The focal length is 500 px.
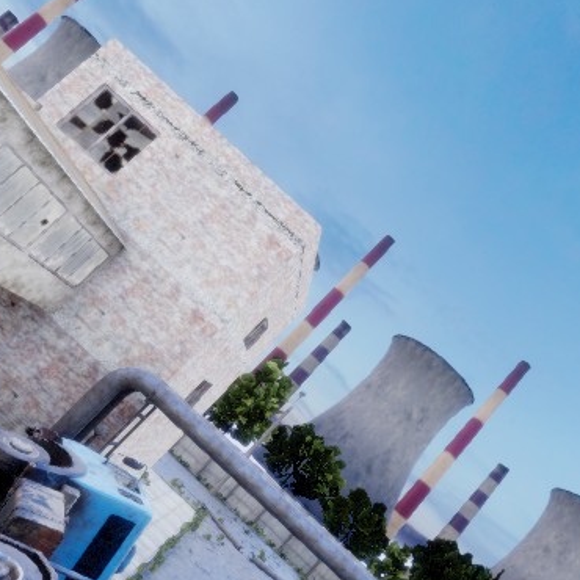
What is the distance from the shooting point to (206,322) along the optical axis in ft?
53.3

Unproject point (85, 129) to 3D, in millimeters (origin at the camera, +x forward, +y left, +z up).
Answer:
(20389, 7482, 5743)

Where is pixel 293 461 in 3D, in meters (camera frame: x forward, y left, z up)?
(43.79, -0.38, -15.65)

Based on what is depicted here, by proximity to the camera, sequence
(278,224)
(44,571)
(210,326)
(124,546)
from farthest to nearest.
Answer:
(278,224) → (210,326) → (124,546) → (44,571)

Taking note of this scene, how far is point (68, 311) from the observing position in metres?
16.2

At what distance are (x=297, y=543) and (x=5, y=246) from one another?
107 ft

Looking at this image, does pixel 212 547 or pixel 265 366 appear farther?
pixel 265 366

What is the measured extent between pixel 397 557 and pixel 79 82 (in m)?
37.3

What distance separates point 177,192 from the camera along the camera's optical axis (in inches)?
689

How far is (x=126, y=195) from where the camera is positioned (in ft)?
57.1

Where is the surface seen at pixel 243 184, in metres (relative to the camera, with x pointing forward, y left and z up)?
(17.64, 1.47, 3.39)

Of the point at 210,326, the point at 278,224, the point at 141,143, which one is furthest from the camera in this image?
the point at 141,143

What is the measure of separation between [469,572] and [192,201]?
28.5 meters

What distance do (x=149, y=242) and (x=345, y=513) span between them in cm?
3193

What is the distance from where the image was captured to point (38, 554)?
7.04 m

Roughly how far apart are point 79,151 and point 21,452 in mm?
10911

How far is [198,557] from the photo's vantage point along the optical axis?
21843 mm

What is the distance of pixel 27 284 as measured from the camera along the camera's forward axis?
558 inches

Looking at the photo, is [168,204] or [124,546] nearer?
[124,546]

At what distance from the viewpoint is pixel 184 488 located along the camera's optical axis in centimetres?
3158

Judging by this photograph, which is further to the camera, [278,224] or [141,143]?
[141,143]

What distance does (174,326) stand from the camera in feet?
53.0

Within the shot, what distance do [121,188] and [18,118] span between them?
694cm
